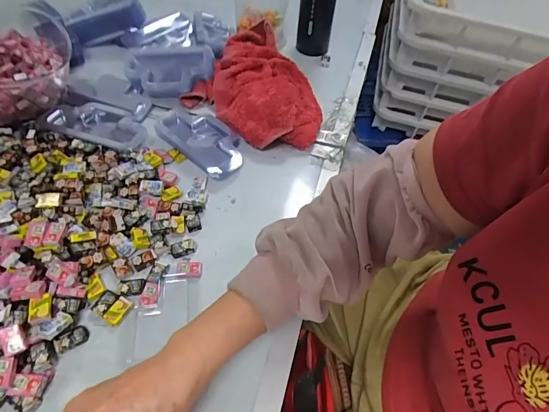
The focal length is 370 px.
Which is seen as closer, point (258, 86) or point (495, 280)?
point (495, 280)

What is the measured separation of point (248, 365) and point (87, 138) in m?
0.358

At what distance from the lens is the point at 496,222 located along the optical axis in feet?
0.744

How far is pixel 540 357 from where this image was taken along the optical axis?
0.204 m

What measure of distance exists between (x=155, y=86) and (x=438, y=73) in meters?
0.566

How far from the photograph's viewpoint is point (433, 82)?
783 mm

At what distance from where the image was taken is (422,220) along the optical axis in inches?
11.08

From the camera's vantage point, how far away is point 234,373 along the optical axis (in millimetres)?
357

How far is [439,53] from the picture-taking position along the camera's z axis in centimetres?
73.2

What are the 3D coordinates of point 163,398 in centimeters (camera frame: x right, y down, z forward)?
(-7.9, 13.6, 26.1)

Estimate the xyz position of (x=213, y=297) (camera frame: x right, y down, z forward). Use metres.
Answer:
(-0.067, 0.101, 0.406)

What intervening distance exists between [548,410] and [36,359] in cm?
39.2

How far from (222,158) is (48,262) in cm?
23.6

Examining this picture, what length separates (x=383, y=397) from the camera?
1.141 feet

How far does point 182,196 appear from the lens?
480 millimetres

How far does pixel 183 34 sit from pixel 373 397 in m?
0.655

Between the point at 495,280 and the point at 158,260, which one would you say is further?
the point at 158,260

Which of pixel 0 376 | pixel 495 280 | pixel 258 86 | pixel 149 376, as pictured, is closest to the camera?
pixel 495 280

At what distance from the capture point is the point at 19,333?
0.342 m

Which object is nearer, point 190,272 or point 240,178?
point 190,272

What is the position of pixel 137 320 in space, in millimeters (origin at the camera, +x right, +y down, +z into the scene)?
(-141, 117, 380)

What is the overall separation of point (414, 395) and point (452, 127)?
0.234 metres

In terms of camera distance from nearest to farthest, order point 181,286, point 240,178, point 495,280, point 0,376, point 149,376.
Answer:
point 495,280 → point 149,376 → point 0,376 → point 181,286 → point 240,178
